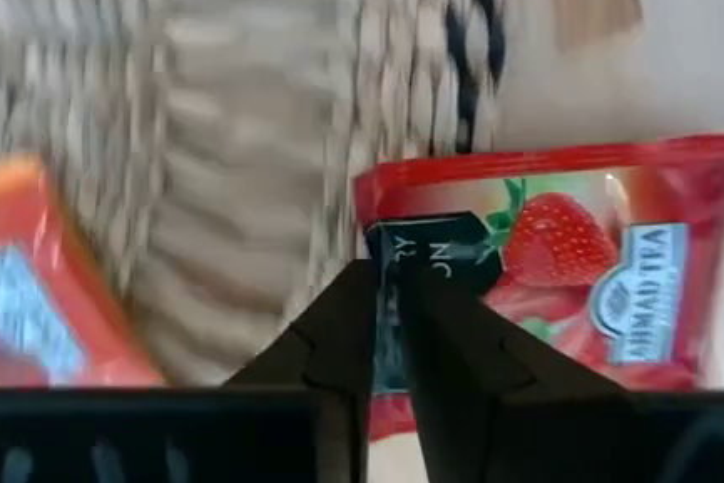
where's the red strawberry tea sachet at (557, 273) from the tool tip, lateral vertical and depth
Right: 3.2 cm, up: 0.5 cm, back: 0.4 cm
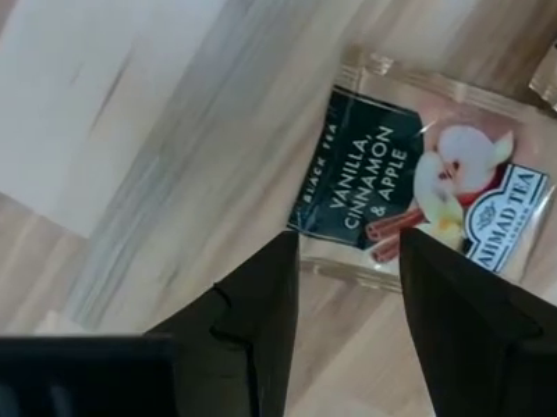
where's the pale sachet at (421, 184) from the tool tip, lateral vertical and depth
Right: 2.1 cm, up: 0.8 cm, forward: 2.5 cm
